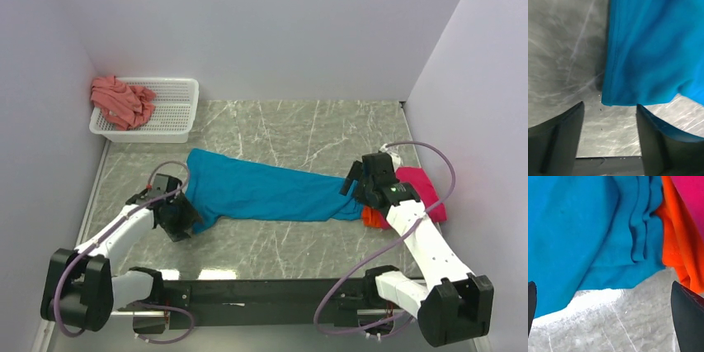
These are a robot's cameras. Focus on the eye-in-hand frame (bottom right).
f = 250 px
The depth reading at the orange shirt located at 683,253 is 0.211 meters.
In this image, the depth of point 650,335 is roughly 0.271 meters.
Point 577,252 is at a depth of 0.254 meters.
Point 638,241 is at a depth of 0.233 meters.
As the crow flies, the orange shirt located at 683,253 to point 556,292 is 0.137 meters.
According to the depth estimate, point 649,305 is 0.263 meters from the camera.
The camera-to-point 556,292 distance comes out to 0.266 meters.
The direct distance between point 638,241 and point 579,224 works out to 0.061 meters.
